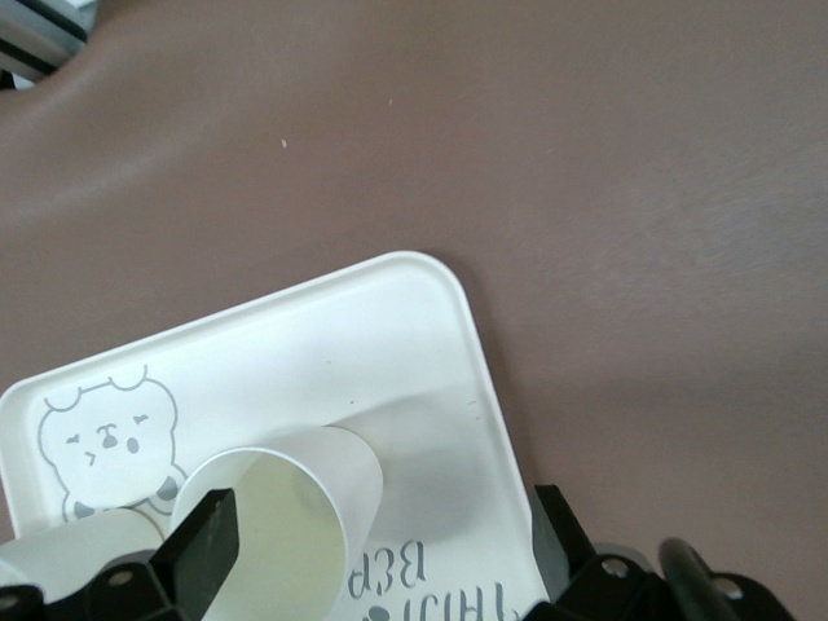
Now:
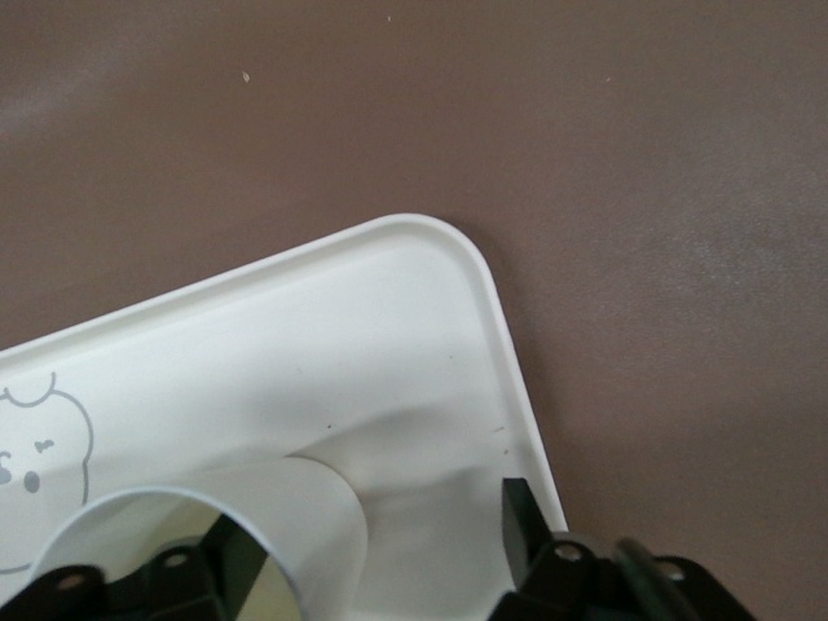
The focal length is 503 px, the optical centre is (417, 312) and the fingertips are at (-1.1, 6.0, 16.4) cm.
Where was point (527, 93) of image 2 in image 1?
[491, 160]
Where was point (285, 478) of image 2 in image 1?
[325, 440]
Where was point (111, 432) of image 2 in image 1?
[191, 409]
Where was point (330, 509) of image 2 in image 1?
[358, 462]
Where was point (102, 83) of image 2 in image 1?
[178, 148]
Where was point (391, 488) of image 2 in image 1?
[398, 445]
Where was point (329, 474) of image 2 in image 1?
[354, 437]
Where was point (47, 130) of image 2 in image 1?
[137, 185]
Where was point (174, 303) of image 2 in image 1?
[234, 315]
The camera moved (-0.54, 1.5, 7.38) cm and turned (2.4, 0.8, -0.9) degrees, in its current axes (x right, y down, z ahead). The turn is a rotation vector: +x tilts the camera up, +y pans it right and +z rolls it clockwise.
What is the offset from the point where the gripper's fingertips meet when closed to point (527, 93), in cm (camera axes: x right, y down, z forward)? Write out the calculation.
Match in image 1: (491, 160)
Lens distortion: small
Without the rotation = (491, 160) rotated by (-2.4, -0.8, 0.9) degrees = (485, 184)
Disparity in y = 184 - 93 = 91 px
Pixels from centre = 184 - 312 = -128 px
Depth = (focal length · move down - pixels from centre · move ahead) / disparity = (503 · 1.5 - (-128) · 7.38) / 91 = (754.5 - (-944.64)) / 91 = 1699.14 / 91 = 18.7 cm
Right of the camera = (x - centre x) · depth / focal length = (527 - 417) · 18.7 / 503 = 4.1 cm
Down from the camera = (y - centre y) · depth / focal length = (93 - 312) · 18.7 / 503 = -8.1 cm
Offset = (right, down, depth) - fingertips = (4.1, -8.1, 18.7) - (-1.1, 6.0, 16.4) = (5.2, -14.1, 2.3) cm
Between the fingers? no
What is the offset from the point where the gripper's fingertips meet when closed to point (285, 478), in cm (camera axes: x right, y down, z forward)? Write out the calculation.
Match in image 1: (325, 440)
Lens distortion: small
Without the rotation = (325, 440) rotated by (-2.4, -0.8, 0.9) degrees = (314, 462)
Disparity in x = 314 - 285 = 29 px
Pixels from centre = 314 - 417 = -103 px
Depth = (focal length · move right - pixels from centre · move ahead) / disparity = (503 · (-0.54) - (-103) · 7.38) / 29 = (-271.62 - (-760.14)) / 29 = 488.52 / 29 = 16.8 cm
Right of the camera = (x - centre x) · depth / focal length = (285 - 417) · 16.8 / 503 = -4.4 cm
Down from the camera = (y - centre y) · depth / focal length = (478 - 312) · 16.8 / 503 = 5.5 cm
Offset = (right, down, depth) - fingertips = (-4.4, 5.5, 16.8) - (-1.1, 6.0, 16.4) = (-3.3, -0.5, 0.4) cm
Between the fingers? maybe
